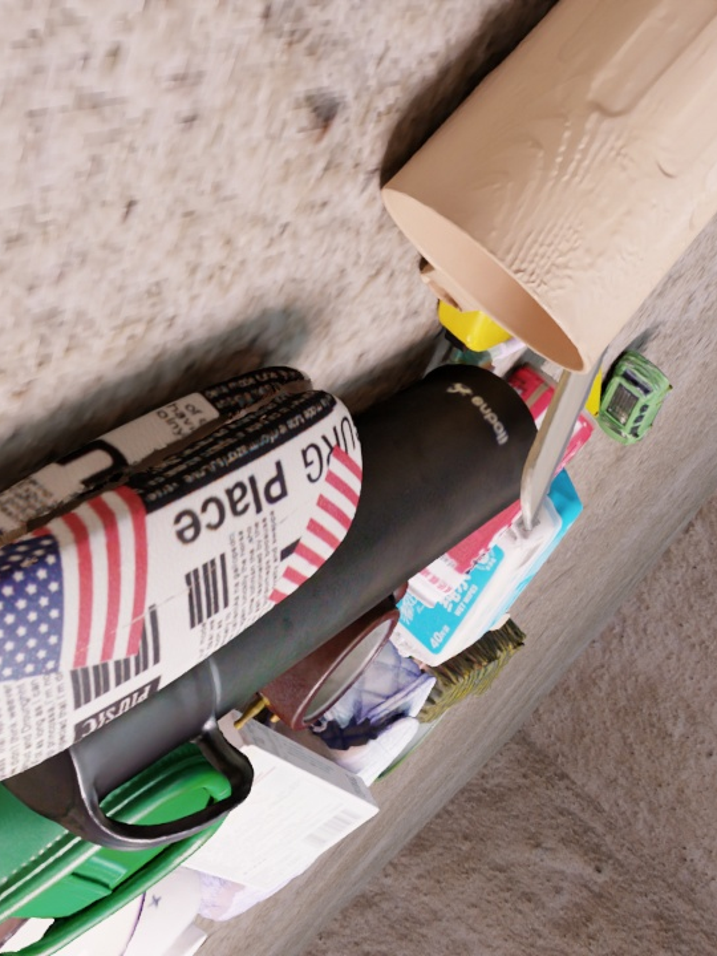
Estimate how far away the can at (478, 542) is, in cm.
65.0
